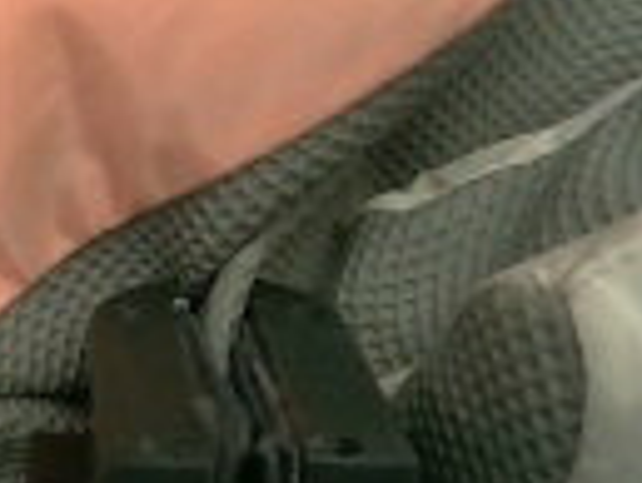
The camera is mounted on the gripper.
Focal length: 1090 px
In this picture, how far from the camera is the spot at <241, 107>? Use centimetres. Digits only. 10.1
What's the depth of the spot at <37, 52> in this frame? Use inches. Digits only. 4.1
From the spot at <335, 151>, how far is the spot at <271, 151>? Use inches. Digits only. 0.2
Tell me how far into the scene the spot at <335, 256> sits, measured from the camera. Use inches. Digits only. 4.6
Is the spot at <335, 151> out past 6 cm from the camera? Yes.
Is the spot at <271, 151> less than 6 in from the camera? Yes.
